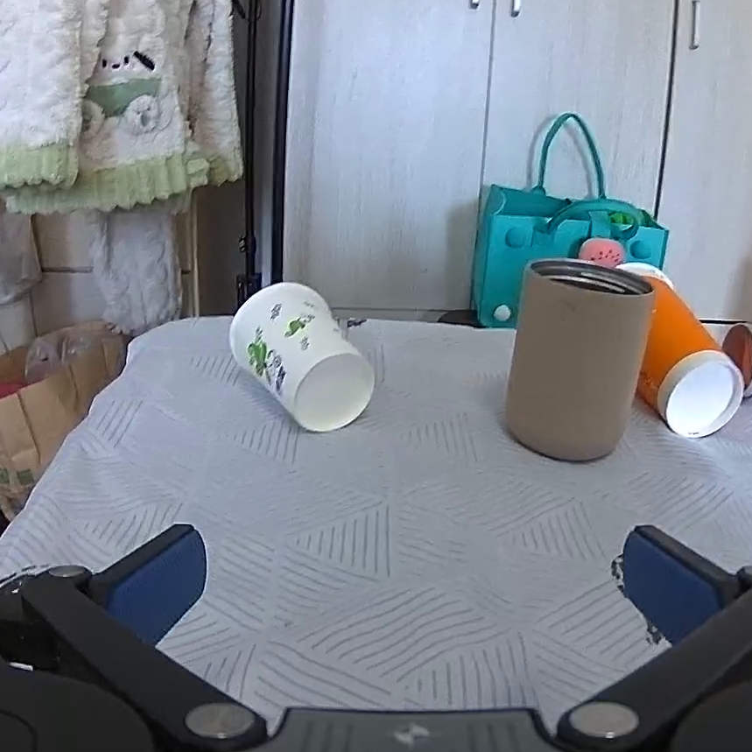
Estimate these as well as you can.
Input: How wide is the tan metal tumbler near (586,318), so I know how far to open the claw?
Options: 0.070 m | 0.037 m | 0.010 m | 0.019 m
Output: 0.070 m
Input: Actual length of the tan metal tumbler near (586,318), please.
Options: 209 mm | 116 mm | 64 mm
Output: 116 mm
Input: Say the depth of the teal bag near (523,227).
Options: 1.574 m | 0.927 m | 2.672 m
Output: 0.927 m
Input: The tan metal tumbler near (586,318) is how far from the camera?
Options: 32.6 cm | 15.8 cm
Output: 32.6 cm
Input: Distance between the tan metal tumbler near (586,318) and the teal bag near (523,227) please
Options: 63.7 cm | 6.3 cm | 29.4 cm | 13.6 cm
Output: 63.7 cm
